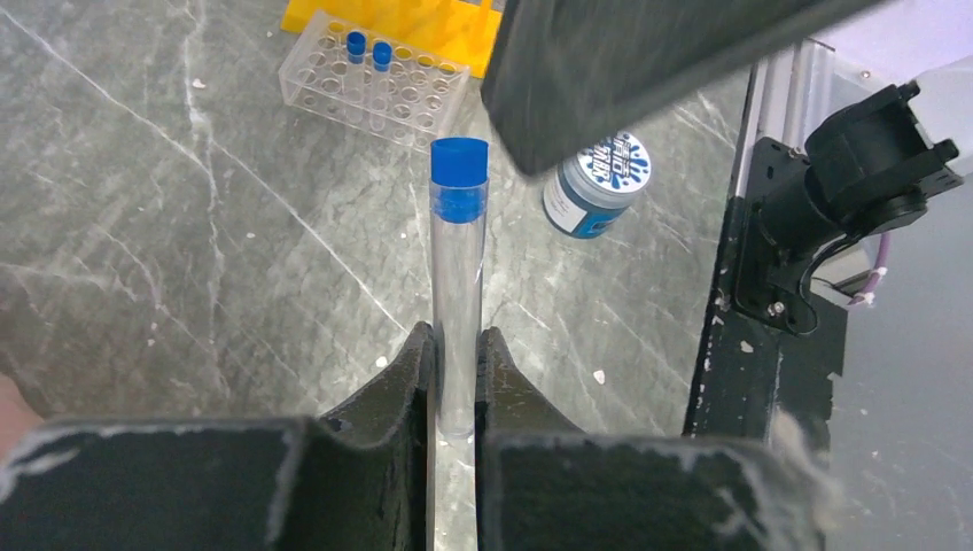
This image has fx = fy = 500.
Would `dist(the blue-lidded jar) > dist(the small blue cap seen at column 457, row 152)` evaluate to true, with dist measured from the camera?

yes

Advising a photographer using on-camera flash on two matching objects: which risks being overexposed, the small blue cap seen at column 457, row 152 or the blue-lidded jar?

the small blue cap

